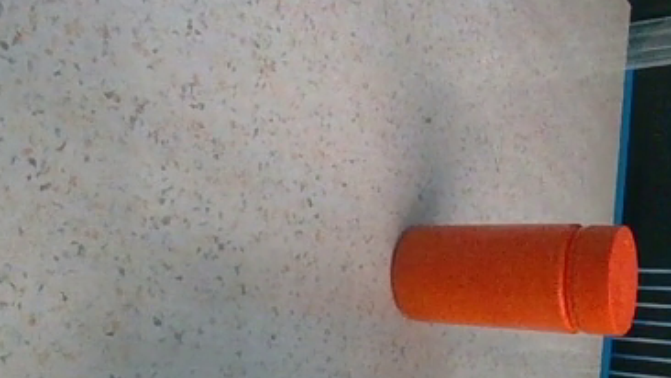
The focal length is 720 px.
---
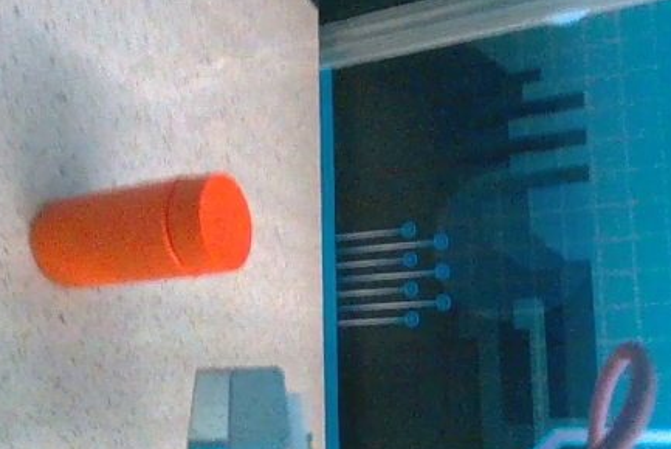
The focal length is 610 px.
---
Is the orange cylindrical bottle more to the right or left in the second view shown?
left

